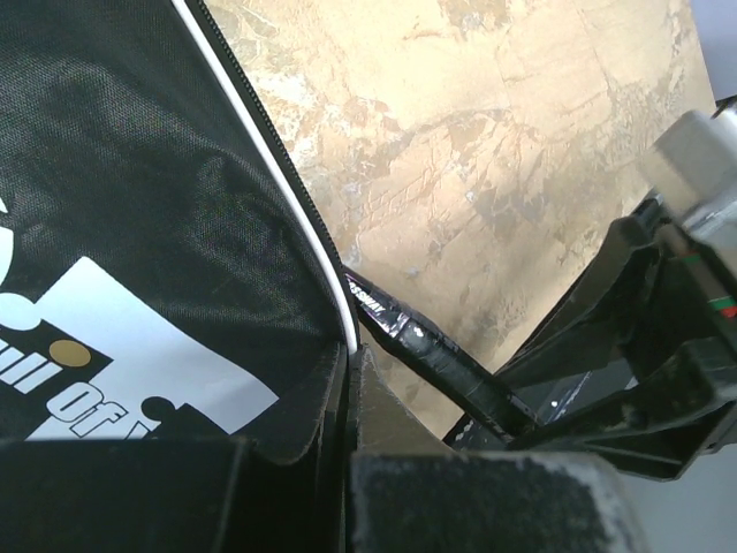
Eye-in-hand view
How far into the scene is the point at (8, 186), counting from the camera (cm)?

15.5

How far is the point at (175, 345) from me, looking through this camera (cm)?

17.4

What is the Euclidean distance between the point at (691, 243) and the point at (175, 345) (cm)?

21.3

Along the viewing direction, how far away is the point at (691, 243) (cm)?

18.4

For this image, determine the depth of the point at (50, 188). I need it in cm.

15.8

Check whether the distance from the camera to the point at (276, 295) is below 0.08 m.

No

